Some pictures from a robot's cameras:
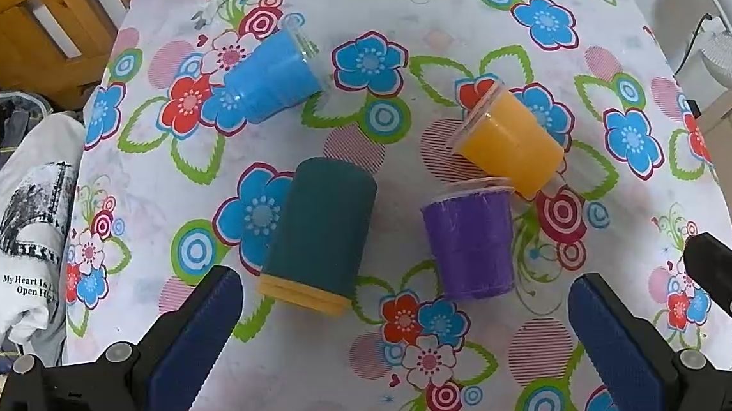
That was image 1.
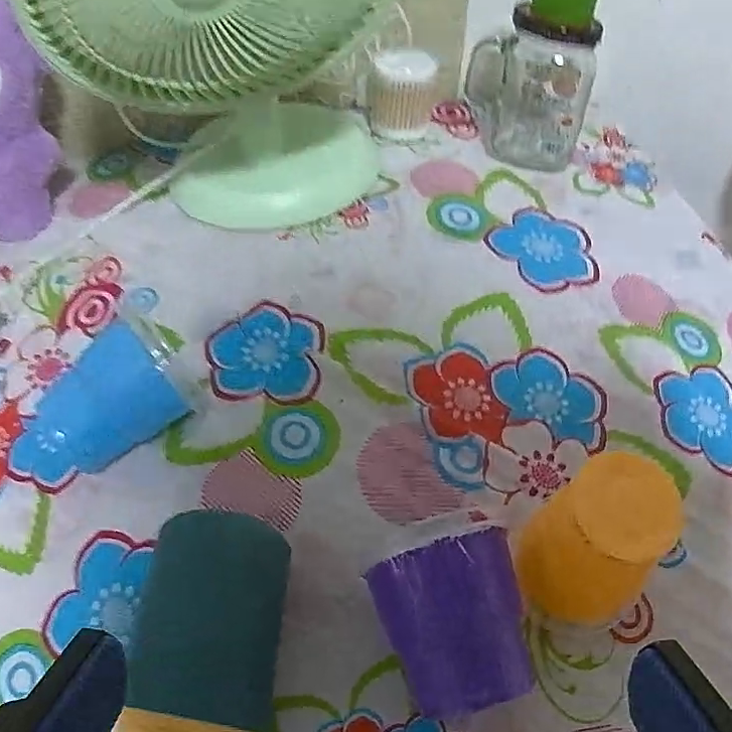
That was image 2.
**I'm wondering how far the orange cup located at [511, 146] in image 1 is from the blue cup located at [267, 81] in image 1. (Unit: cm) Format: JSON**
{"value_cm": 20.3}

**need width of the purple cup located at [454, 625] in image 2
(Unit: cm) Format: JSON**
{"value_cm": 5.7}

